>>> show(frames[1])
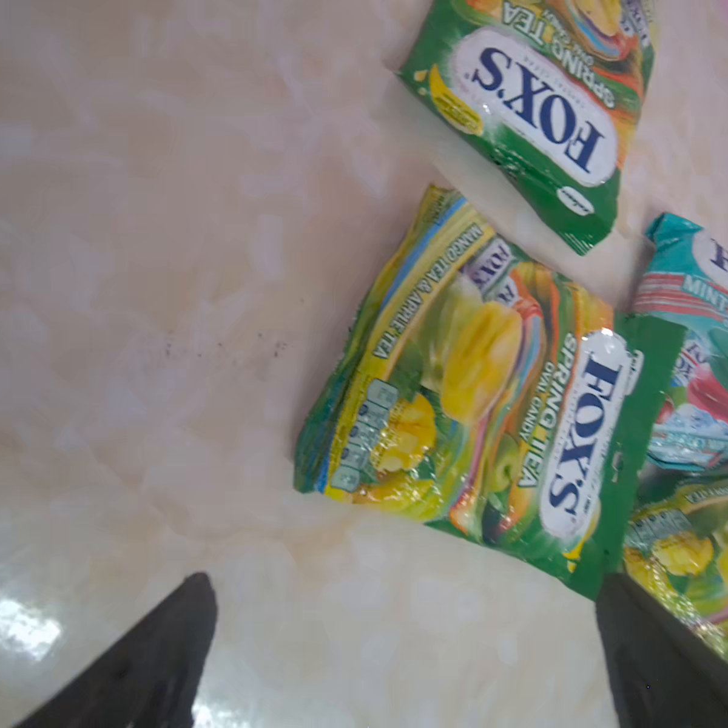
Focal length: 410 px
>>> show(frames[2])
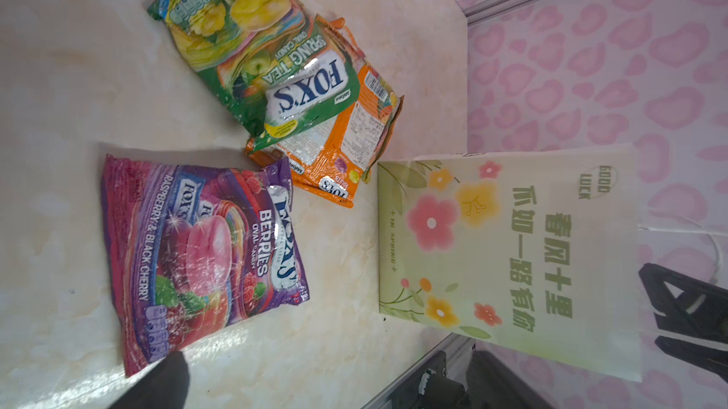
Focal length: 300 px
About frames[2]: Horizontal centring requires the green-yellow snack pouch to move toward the right.
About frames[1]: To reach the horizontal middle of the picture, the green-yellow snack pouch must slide left.
